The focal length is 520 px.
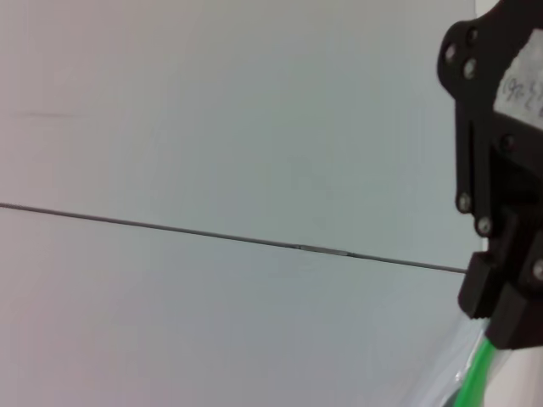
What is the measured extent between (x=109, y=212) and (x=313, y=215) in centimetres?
16.9

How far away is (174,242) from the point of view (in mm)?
424

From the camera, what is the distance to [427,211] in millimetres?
456

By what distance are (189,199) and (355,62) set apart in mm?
189

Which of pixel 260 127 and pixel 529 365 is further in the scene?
pixel 260 127

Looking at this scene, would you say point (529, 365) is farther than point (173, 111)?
No

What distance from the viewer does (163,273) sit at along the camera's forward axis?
417mm

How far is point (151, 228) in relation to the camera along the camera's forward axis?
42.5 cm

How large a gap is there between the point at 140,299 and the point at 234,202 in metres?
0.11

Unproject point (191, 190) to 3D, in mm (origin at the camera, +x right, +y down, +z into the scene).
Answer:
(-62, -13, 433)

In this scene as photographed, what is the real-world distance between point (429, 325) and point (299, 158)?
177mm

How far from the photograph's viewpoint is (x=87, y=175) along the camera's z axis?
1.406 ft

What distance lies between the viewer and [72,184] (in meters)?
0.43

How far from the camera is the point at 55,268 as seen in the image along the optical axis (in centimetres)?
40.9

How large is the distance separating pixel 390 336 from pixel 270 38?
273 millimetres

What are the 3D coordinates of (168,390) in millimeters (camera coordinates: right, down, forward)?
(-73, 139, 391)

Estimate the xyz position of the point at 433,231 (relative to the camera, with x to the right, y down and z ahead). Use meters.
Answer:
(0.147, 0.023, 0.453)

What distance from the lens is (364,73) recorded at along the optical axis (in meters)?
0.46

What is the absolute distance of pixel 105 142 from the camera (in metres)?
0.43
